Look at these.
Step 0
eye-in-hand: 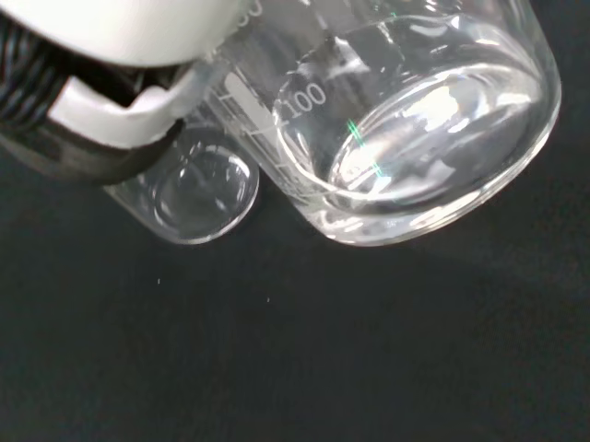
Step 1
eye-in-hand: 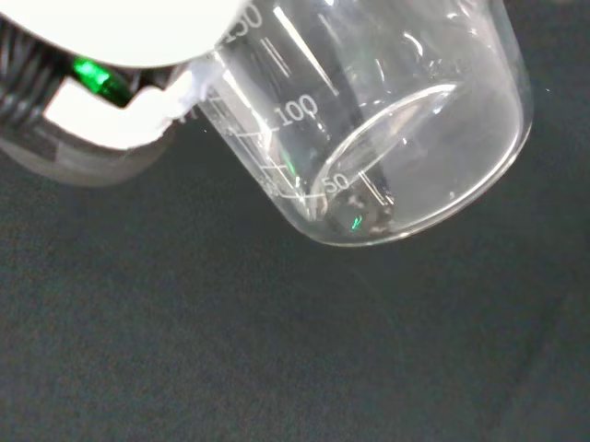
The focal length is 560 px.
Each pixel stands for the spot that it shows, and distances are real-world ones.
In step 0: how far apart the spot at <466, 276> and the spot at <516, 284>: ~2.0 cm.
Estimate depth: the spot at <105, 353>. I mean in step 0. ~26.6 cm.
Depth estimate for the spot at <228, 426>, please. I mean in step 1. ~26.3 cm.
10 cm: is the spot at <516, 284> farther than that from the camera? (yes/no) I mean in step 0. Yes.
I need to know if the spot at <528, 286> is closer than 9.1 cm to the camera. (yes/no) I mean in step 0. No.
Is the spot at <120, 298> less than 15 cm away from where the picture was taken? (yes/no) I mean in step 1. No.
